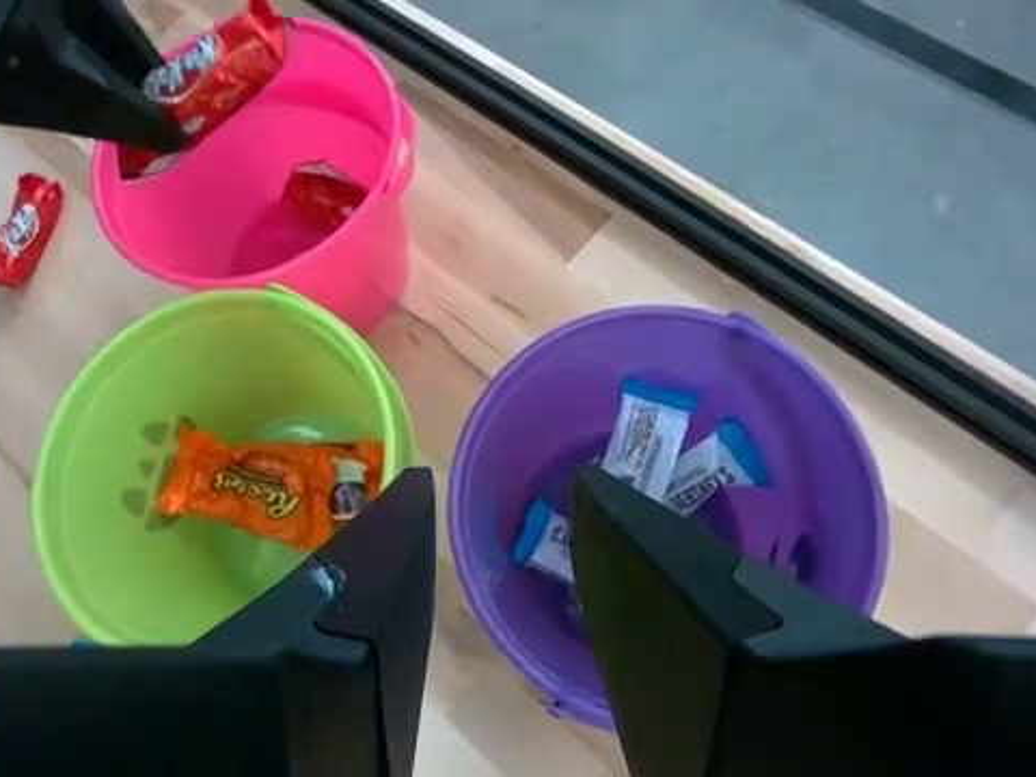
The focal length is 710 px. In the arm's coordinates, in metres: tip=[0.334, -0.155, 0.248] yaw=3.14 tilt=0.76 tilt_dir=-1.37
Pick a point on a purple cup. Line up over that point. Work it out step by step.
Purple cup: pixel (801, 467)
Spot straight below the gripper: (571, 615)
Offset right in the picture ≈ 0.096 m
Offset up in the picture ≈ 0.049 m
Picture right, in the arm's axes = (cos(yaw), sin(yaw)) = (cos(3.14), sin(3.14)) = (-1.000, 0.002)
Picture up, in the arm's axes = (-sin(yaw), cos(yaw)) = (-0.002, -1.000)
Move = offset right × picture right + offset up × picture up = 0.096 × (-1.000, 0.002) + 0.049 × (-0.002, -1.000) = (-0.096, -0.049) m
Target = tip + move = (0.334, -0.155) + (-0.096, -0.049) = (0.238, -0.204) m
Distance to move = √((-0.096)² + (-0.049)²) = 0.108 m
Lined up before moving (within 0.02 m)? 0.108 ≥ 0.02, so no
